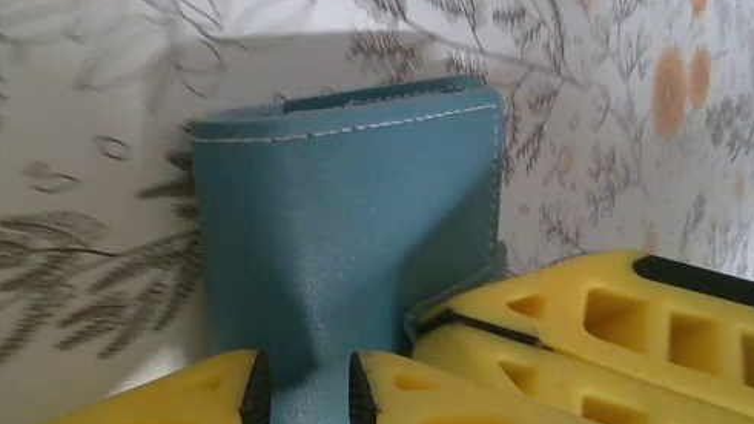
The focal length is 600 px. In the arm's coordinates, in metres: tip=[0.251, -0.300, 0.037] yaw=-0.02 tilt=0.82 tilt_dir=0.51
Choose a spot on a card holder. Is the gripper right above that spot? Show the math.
Card holder: pixel (340, 205)
Spot straight below the gripper: (287, 367)
Offset right in the image: about 0.009 m
Offset up in the image: about 0.025 m
Image right, in the arm's axes = (cos(yaw), sin(yaw)) = (cos(-0.02), sin(-0.02)) = (1.000, -0.020)
Image up, in the arm's axes = (-sin(yaw), cos(yaw)) = (0.020, 1.000)
Move = offset right * image right + offset up * image up = 0.009 * (1.000, -0.020) + 0.025 * (0.020, 1.000) = (0.009, 0.025) m
Target = tip + move = (0.251, -0.300) + (0.009, 0.025) = (0.260, -0.275) m
Length of the move = sqrt(0.009^2 + 0.025^2) = 0.027 m
Lined up (within 0.02 m)? 0.027 >= 0.02, so no
